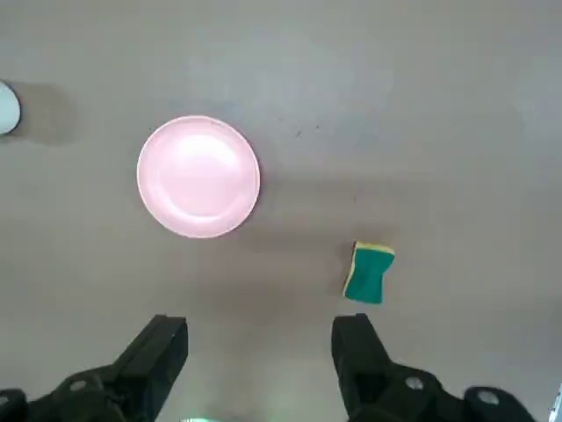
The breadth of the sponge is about 6 cm.
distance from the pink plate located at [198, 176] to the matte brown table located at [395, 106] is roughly 34 cm
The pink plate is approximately 20 cm in width.
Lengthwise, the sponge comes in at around 10 cm.
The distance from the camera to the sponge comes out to 59 cm.
